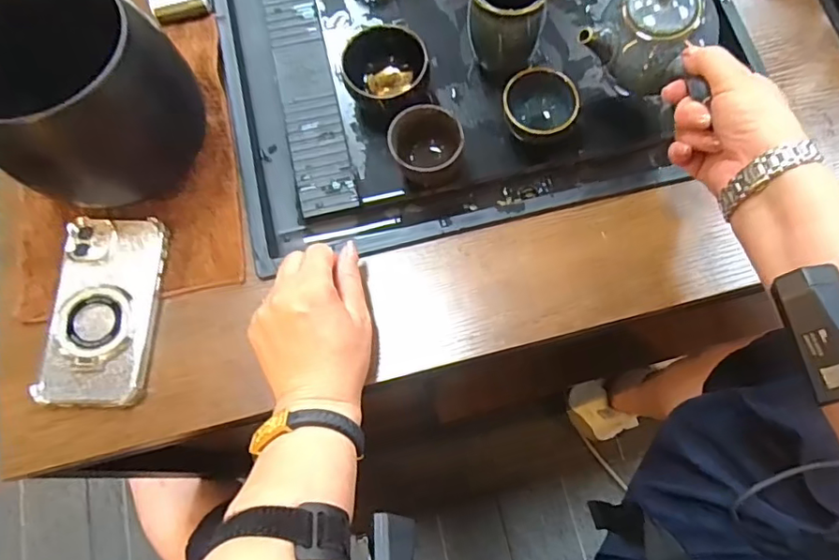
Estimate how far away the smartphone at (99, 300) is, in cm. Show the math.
Edge pixels: (121, 220), (82, 407)
Actual span parallel to the image plane ≈ 14.7 cm
Span in pixels = √((121 - 82)² + (407 - 220)²) = 191 px
Focal length ≈ 540 px
Distance from the camera = focal length × actual span / span in pixels = 540 × 14.7 / 191 = 41.6 cm
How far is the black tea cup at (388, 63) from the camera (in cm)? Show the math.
Edge pixels: (382, 24), (382, 131)
Actual span parallel to the image plane ≈ 9.5 cm
Span in pixels = 131 - 24 = 107 px
Distance from the camera = focal length × actual span / span in pixels = 540 × 9.5 / 107 = 47.9 cm
